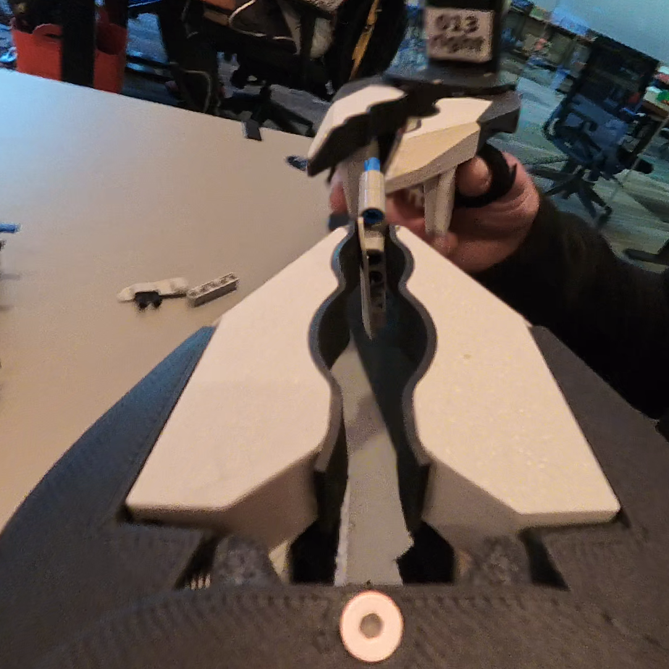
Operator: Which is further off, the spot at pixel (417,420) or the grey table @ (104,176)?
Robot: grey table @ (104,176)
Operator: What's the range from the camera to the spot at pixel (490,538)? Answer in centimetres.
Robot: 6.6
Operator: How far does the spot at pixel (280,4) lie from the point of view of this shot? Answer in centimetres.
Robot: 161.9
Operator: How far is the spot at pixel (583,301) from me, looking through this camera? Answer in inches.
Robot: 14.0
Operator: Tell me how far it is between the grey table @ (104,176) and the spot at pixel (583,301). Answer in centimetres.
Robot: 37.6
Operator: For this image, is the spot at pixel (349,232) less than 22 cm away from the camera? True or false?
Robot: True
